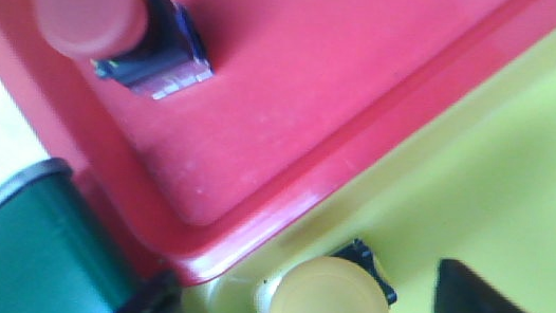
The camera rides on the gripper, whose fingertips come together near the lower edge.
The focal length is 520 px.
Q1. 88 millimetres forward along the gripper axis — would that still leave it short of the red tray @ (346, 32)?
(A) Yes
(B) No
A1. (A) Yes

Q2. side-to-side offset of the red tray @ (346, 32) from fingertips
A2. right 16 millimetres

